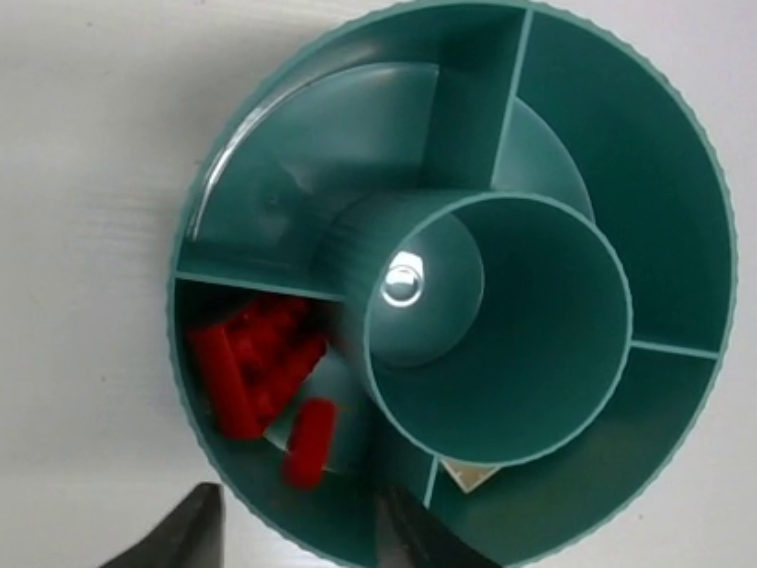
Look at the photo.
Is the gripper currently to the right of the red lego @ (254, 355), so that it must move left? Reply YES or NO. YES
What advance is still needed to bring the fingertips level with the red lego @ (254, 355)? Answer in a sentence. Looking down the gripper's axis, the fingertips are behind the red lego @ (254, 355) by 5 centimetres.
